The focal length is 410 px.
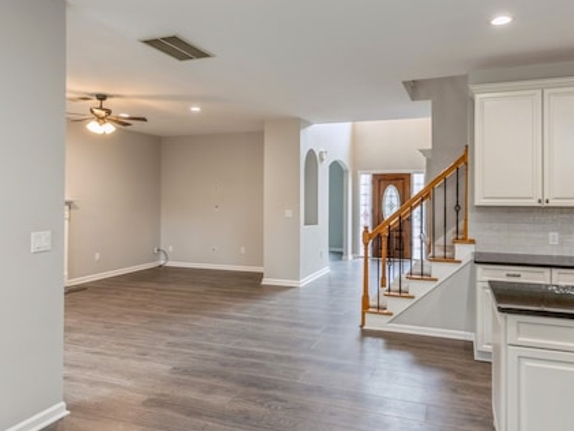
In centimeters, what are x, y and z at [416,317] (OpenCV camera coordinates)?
(139, 108, 436)

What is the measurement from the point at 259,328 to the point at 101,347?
5.18 ft

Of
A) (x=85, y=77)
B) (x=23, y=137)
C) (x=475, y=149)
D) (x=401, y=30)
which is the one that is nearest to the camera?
(x=23, y=137)

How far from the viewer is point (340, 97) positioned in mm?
5216

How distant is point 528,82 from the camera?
11.4 ft

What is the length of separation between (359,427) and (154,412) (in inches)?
53.9

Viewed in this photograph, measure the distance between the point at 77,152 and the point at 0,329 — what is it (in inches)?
206

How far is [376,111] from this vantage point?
19.5ft

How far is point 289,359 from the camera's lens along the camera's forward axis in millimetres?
3768

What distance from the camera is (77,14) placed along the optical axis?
2960mm

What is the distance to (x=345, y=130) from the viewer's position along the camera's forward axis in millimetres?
9556

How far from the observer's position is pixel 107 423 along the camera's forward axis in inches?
109

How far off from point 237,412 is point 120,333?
2.21 metres

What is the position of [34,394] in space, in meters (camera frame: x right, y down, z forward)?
(-1.54, 1.09, 2.67)

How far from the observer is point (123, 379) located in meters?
3.41

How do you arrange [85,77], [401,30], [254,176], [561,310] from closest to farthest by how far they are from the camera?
[561,310] < [401,30] < [85,77] < [254,176]

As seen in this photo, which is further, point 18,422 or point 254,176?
point 254,176

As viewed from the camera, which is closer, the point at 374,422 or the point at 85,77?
the point at 374,422

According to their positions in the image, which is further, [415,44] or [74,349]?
[74,349]

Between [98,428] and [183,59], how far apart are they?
305cm

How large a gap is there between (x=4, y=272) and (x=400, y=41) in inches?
127

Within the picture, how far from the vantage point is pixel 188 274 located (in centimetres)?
792

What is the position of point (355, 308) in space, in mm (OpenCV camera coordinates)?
(918, 1228, 5457)
